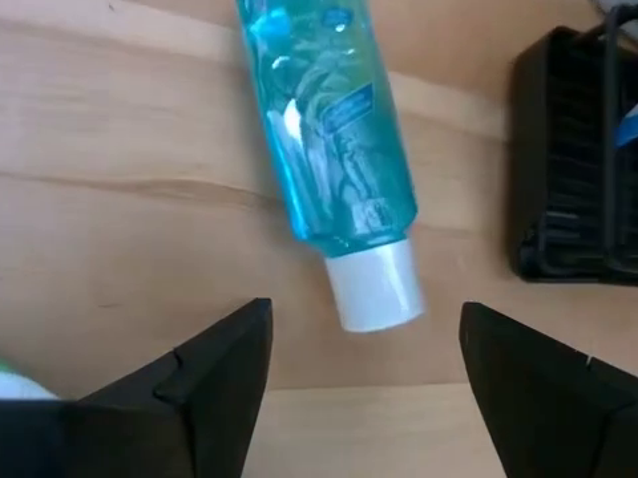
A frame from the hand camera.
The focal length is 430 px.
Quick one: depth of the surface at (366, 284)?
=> The surface at (366, 284) sits about 4.1 inches away.
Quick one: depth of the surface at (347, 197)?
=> The surface at (347, 197) sits about 4.0 inches away.
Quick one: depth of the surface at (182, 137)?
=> The surface at (182, 137) sits about 4.2 inches away.
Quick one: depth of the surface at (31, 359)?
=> The surface at (31, 359) sits about 3.6 inches away.
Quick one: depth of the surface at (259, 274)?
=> The surface at (259, 274) sits about 4.4 inches away.
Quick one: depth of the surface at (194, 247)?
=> The surface at (194, 247) sits about 4.1 inches away.
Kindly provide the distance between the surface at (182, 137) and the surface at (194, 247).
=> About 1.1 inches.
